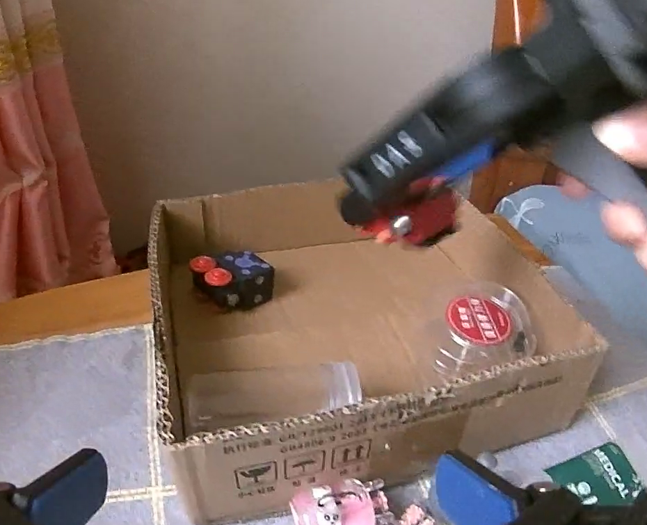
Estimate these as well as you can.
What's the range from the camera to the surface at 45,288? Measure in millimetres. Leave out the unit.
616

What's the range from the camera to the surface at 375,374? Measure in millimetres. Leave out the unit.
334

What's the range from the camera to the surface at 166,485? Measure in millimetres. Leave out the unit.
267

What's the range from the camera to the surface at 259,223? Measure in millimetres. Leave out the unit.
442

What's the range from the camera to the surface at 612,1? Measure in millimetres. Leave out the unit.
114

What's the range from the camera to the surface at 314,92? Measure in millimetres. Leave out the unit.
909

